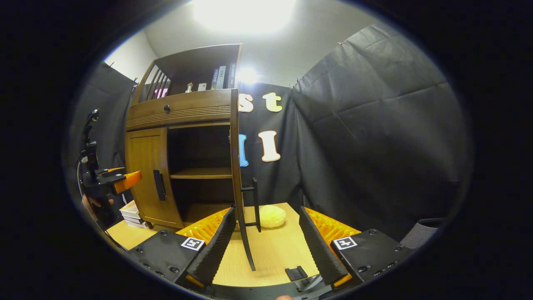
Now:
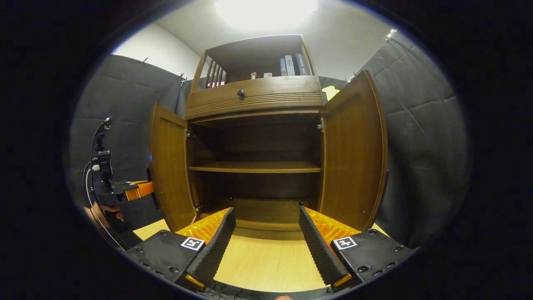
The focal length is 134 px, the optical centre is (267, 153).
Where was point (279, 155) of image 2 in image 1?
[208, 161]
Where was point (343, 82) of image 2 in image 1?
[286, 88]
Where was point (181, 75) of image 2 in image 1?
[135, 79]
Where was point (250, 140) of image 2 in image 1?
[182, 147]
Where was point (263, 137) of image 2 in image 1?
[194, 145]
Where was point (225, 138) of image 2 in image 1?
hidden
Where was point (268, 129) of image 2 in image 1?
[199, 137]
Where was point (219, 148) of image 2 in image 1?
hidden
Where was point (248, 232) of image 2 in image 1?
hidden
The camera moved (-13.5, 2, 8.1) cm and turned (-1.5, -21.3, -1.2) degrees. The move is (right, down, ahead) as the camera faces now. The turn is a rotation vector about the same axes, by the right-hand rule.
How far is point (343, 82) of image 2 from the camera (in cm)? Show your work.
Same point in image 1: (286, 88)
Lens distortion: too large to triangulate
Depth by eye ≈ 117.9 cm
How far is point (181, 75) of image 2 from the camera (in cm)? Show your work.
Same point in image 1: (135, 79)
Lens distortion: too large to triangulate
Depth by eye ≈ 105.5 cm
